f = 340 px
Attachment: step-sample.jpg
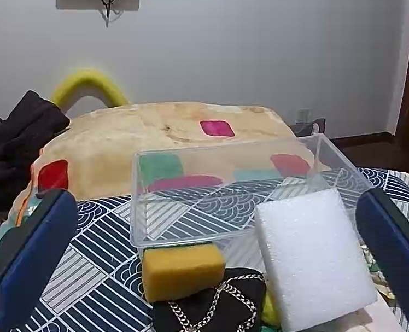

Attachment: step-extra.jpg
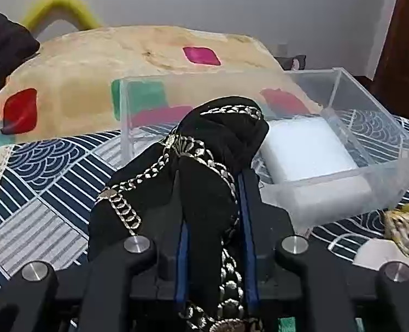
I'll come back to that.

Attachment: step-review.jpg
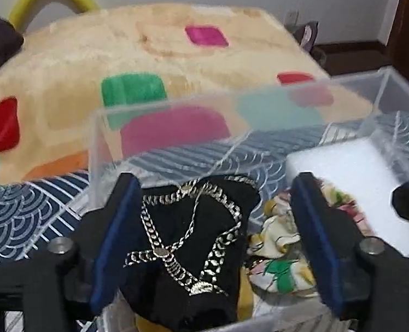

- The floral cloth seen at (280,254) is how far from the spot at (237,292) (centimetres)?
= 6.5
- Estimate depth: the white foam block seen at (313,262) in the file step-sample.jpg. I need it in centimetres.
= 25.2
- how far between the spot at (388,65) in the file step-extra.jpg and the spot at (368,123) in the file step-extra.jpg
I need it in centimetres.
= 216.2
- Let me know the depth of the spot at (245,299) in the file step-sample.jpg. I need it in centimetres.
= 24.6
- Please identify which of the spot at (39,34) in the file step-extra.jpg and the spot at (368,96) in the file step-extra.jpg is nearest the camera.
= spot at (368,96) in the file step-extra.jpg
